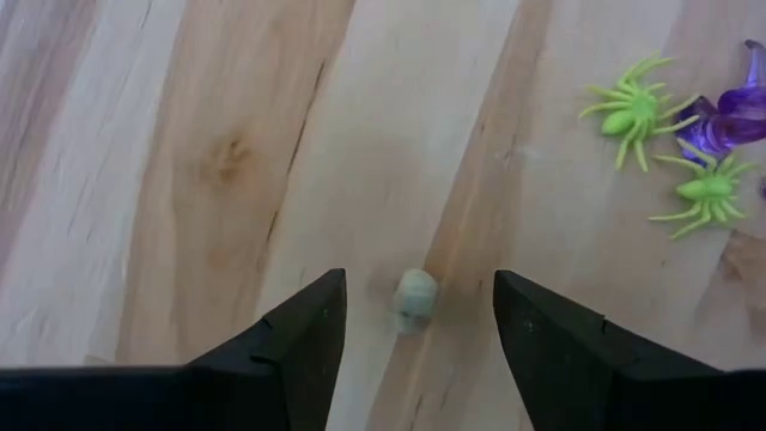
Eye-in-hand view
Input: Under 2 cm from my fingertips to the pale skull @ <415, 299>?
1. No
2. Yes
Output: 2.
